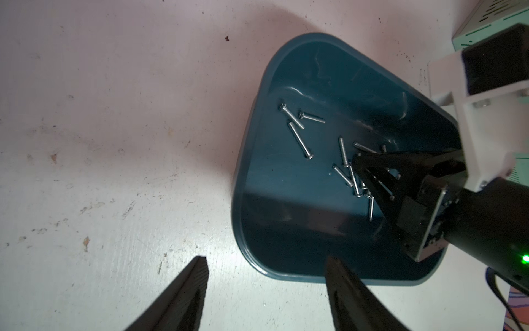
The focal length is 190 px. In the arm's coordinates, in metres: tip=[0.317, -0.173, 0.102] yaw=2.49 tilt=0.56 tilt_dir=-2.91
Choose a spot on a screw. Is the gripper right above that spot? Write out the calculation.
Screw: at (309, 154)
Going straight down, the gripper lands at: (250, 245)
Gap right in the picture ≈ 0.084 m
Gap up in the picture ≈ 0.054 m
Picture right, in the arm's axes = (cos(yaw), sin(yaw)) = (cos(2.49), sin(2.49)) = (-0.795, 0.606)
Picture up, in the arm's axes = (-sin(yaw), cos(yaw)) = (-0.606, -0.795)
Move = gap right × picture right + gap up × picture up = 0.084 × (-0.795, 0.606) + 0.054 × (-0.606, -0.795) = (-0.100, 0.008) m
Target = tip + move = (0.317, -0.173) + (-0.100, 0.008) = (0.217, -0.165) m
Length of the move = √((-0.100)² + 0.008²) = 0.100 m
Lined up (within 0.02 m)? 0.100 ≥ 0.02, so no
